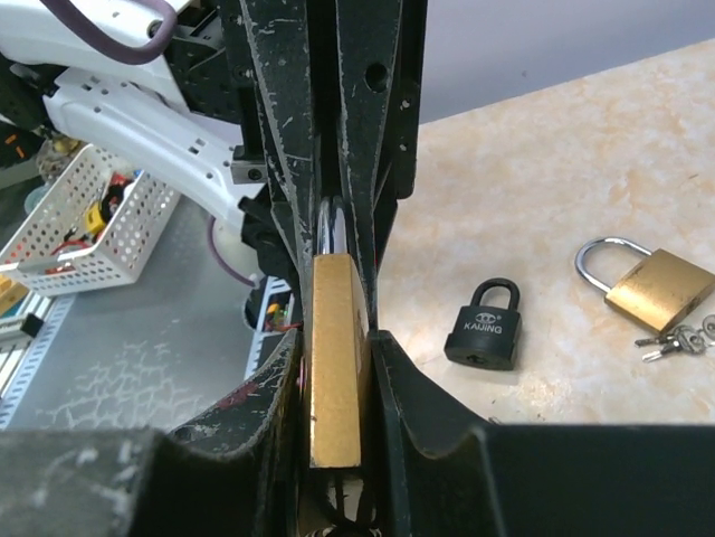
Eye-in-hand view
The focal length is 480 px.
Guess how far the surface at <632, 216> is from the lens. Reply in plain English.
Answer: 0.443 m or so.
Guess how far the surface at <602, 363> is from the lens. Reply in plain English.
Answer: The depth is 0.371 m.
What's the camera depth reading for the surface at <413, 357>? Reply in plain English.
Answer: Maybe 0.441 m.
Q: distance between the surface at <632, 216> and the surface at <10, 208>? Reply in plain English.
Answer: Around 3.692 m, point to point.
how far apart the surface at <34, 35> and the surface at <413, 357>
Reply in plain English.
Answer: That's roughly 0.386 m.
